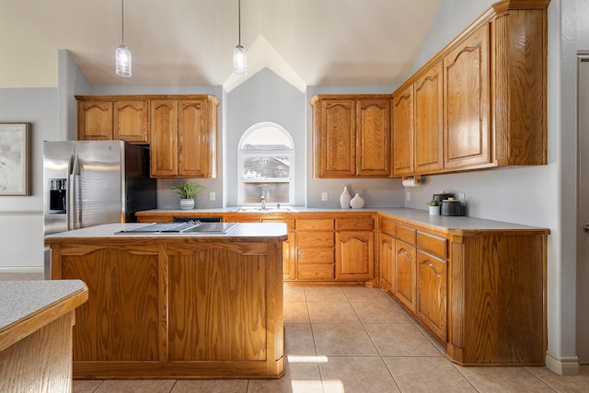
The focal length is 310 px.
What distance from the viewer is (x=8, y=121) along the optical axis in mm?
4285

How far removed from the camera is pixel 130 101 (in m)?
3.93

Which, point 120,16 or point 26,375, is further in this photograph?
point 120,16

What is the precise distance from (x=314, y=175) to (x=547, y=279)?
8.78ft

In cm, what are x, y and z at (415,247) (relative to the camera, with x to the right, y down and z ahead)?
(107, 45, 274)

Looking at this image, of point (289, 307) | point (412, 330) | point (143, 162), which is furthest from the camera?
point (143, 162)

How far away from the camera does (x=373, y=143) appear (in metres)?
4.03

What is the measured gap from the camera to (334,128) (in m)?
4.02

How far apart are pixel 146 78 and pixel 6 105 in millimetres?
2045

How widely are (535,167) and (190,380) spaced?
271 cm

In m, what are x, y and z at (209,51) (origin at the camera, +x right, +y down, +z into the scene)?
(-1.06, -1.82, 3.87)

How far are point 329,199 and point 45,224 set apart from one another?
3.37m

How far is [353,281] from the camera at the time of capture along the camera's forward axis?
379 cm

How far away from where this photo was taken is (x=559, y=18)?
1.97 m

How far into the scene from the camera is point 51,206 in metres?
3.40

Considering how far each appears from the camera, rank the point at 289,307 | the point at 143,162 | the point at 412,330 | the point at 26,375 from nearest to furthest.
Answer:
the point at 26,375
the point at 412,330
the point at 289,307
the point at 143,162

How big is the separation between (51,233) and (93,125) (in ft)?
4.66

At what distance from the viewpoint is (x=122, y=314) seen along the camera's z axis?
197 cm

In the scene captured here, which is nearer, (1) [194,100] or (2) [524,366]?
(2) [524,366]

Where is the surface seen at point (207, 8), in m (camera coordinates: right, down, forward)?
(-0.98, -2.13, 3.51)

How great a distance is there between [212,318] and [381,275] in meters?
2.32

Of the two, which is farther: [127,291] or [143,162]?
[143,162]

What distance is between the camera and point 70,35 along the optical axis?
3.70 m
